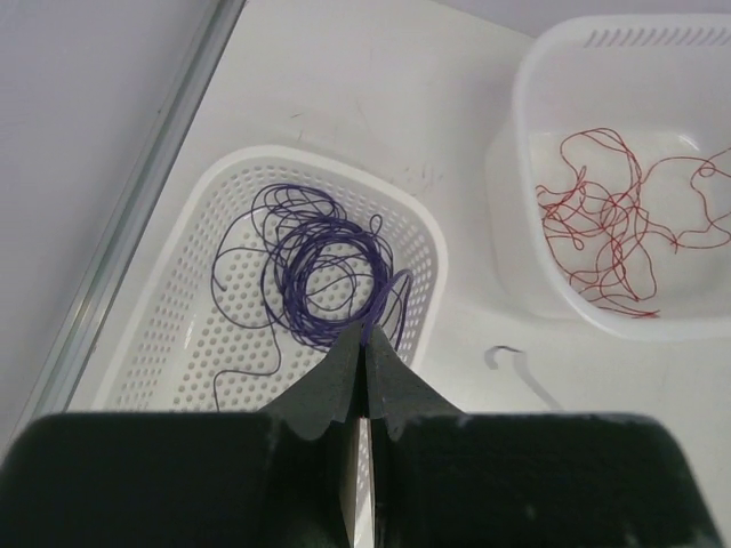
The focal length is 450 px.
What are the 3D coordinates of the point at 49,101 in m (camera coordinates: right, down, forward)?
(-0.264, -0.149, 0.367)

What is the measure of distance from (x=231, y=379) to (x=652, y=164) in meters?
0.548

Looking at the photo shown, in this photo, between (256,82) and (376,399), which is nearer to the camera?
(376,399)

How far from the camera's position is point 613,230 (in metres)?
0.521

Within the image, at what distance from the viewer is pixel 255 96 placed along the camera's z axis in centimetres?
50.6

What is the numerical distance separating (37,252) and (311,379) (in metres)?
0.432

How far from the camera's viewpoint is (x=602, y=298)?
0.505m

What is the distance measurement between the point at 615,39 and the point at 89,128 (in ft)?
1.620

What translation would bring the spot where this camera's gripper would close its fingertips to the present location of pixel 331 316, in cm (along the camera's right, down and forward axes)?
(-3.6, 2.0, 31.8)

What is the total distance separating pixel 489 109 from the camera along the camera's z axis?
0.535 metres

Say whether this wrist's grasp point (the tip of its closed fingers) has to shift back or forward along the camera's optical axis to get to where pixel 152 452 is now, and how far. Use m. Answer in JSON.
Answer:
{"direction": "back", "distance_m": 0.117}

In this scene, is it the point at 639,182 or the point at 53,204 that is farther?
the point at 639,182

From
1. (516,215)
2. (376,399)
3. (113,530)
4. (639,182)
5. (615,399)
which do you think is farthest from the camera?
(639,182)

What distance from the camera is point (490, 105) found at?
0.536 metres

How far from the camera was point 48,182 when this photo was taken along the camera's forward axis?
0.394 metres

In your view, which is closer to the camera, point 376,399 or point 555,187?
point 376,399

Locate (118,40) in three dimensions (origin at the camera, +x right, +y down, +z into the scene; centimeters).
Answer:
(-23.7, -22.8, 41.9)

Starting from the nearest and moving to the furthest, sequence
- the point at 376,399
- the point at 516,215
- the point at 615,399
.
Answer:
the point at 376,399 → the point at 516,215 → the point at 615,399

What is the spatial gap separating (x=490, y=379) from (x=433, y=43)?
40.2 cm

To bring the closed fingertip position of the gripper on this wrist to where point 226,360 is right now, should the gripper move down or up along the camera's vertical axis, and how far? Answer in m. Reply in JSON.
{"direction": "down", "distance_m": 0.063}

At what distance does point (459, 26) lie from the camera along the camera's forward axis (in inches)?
21.61

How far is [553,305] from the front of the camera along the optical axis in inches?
14.94

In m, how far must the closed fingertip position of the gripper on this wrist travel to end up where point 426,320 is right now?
0.252

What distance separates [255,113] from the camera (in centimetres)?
50.3

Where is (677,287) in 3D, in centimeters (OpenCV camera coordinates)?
(36.1, 0.7, 51.8)

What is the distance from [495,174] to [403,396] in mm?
420

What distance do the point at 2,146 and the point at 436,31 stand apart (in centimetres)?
46.4
